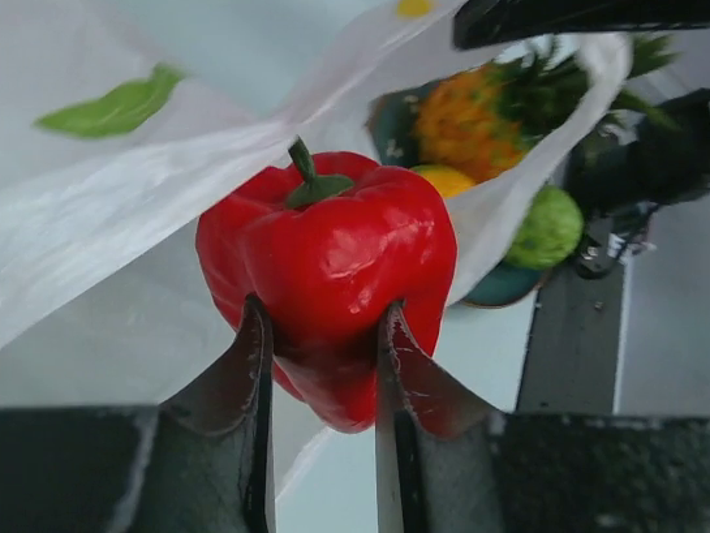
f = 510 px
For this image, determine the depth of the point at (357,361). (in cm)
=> 13.2cm.
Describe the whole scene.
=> A gripper holds a shiny red pepper with a green stem in front of a white plastic bag. A slim green item is at the upper left, and behind the bag is a bowl with a pineapple, something yellow and a round green item. Dark equipment is visible at the right.
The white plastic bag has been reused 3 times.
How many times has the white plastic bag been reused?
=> 3 times
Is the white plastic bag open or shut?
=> The bag is open.
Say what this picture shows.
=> It shows a red pepper held between the dark jaws of a gripper, with a white plastic bag and a bowl of fruit behind it.
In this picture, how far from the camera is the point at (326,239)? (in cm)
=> 11.8cm.
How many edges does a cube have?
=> 12 edges
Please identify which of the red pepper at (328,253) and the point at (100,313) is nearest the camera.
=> The red pepper at (328,253).
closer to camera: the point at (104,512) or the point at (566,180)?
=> The point at (104,512).
